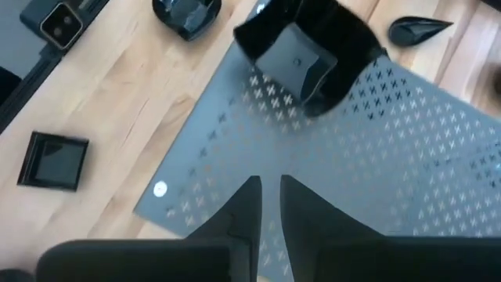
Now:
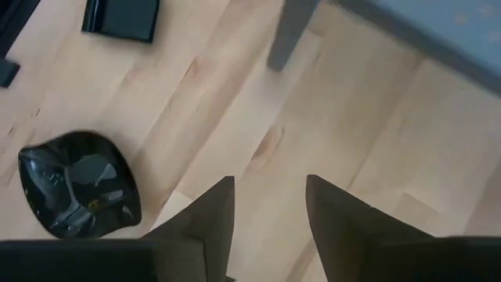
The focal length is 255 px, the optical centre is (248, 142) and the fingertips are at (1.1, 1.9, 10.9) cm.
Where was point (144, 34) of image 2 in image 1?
[71, 179]
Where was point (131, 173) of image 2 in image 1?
out of view
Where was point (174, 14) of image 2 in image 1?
[100, 155]
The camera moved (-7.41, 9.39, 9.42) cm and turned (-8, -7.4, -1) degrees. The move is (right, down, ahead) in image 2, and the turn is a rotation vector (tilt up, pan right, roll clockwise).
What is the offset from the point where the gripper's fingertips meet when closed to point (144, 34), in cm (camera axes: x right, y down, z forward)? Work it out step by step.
Same point in image 1: (71, 179)
Lens distortion: small
Without the rotation = (71, 179) rotated by (8, 7.4, 1) degrees = (117, 139)
Parallax in y = 139 - 34 = 105 px
Pixels from centre = 139 - 142 = -3 px
Depth = (focal length · move down - pixels from centre · move ahead) / parallax = (255 · 9.39 - (-3) · 9.42) / 105 = (2394.45 - (-28.26)) / 105 = 2422.71 / 105 = 23.1 cm
Right of the camera = (x - centre x) · depth / focal length = (144 - 248) · 23.1 / 255 = -9.4 cm
Down from the camera = (y - centre y) · depth / focal length = (34 - 142) · 23.1 / 255 = -9.8 cm
From the fingertips = (right, down, depth) - fingertips = (-9.4, -9.8, 23.1) - (1.1, 1.9, 10.9) = (-10.5, -11.7, 12.2) cm
Would closing now pinch that exact spot? no
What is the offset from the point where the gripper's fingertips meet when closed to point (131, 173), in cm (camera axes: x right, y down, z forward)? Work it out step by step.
Same point in image 1: out of view, so can't triangulate
Depth by eye ≈ 20.8 cm
Right of the camera ≈ -9.7 cm
Down from the camera ≈ 2.5 cm
From the fingertips = (right, down, depth) - fingertips = (-9.7, 2.5, 20.8) - (1.1, 1.9, 10.9) = (-10.8, 0.6, 9.9) cm
Would closing now pinch that exact spot? no
